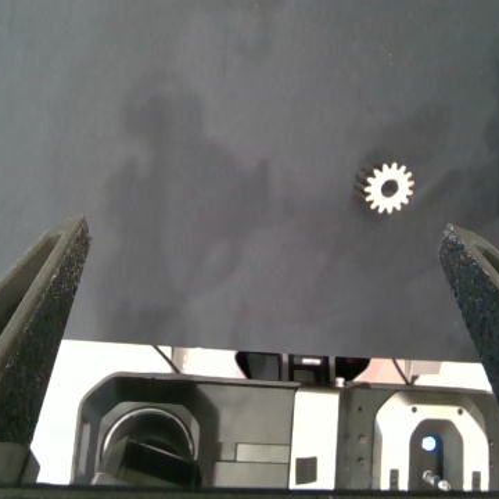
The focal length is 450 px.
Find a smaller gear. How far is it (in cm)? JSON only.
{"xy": [386, 182], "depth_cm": 37.4}
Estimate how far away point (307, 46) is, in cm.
34.8
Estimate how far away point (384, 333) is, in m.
0.442
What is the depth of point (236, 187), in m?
0.380
